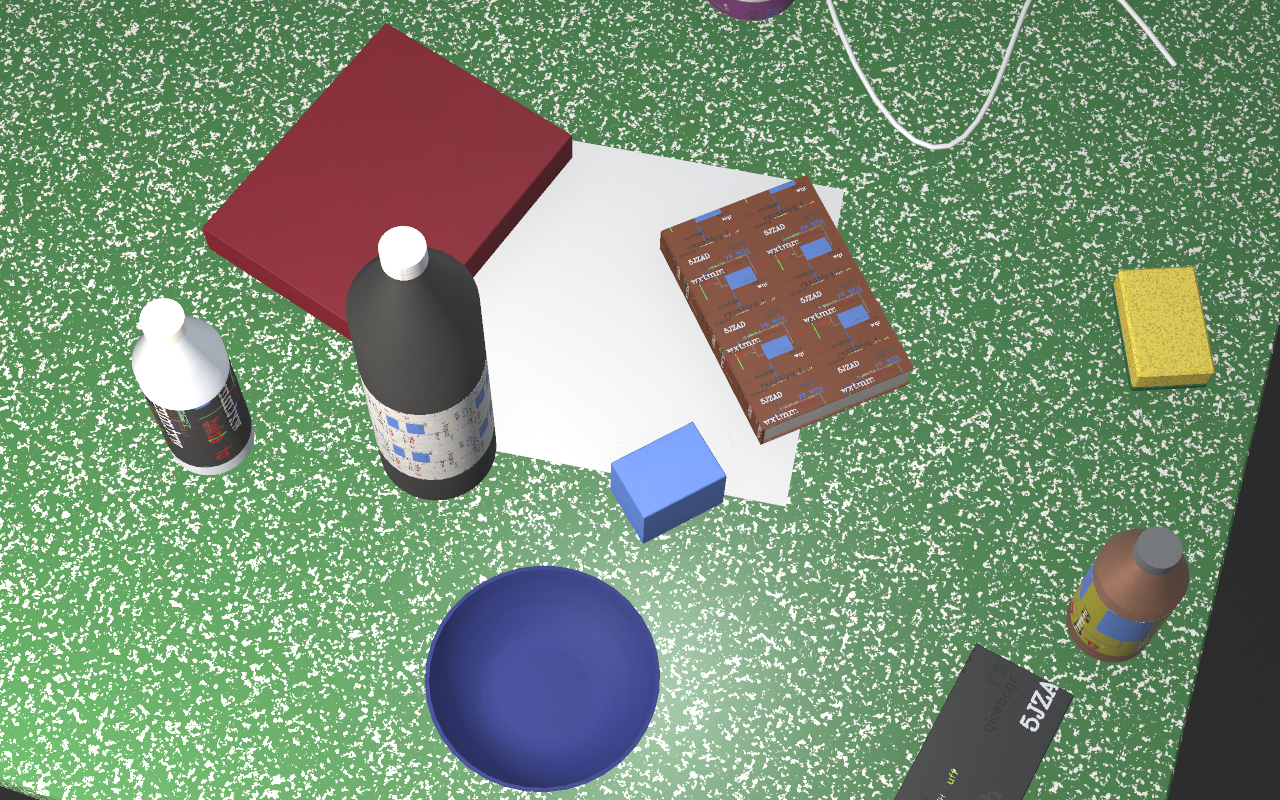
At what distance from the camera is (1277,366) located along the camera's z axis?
7.876 feet

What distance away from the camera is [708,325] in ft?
5.234

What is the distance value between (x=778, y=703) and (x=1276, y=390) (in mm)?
1112

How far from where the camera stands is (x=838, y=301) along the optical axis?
1.603 m

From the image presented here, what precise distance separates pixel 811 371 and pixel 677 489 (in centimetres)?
15.1

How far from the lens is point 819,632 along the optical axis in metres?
1.522

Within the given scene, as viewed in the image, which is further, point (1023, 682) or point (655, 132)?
point (655, 132)

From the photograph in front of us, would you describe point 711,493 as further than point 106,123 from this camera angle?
No

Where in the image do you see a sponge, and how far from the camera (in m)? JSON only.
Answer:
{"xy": [1162, 328], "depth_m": 1.599}

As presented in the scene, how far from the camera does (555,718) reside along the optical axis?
4.880 ft

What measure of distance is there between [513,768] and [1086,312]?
57.4cm

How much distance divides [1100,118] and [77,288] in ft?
2.730

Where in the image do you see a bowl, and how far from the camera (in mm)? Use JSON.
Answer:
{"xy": [542, 678], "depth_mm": 1500}

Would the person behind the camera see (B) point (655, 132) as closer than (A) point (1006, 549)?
No

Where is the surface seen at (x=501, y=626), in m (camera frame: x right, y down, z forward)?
(-0.100, 0.163, 1.506)

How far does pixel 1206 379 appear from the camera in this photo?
62.80 inches

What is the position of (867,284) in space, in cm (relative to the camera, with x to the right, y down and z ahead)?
(17.5, -8.9, 161.0)

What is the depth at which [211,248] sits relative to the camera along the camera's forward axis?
164.1 cm

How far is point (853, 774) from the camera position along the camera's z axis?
1.478 meters
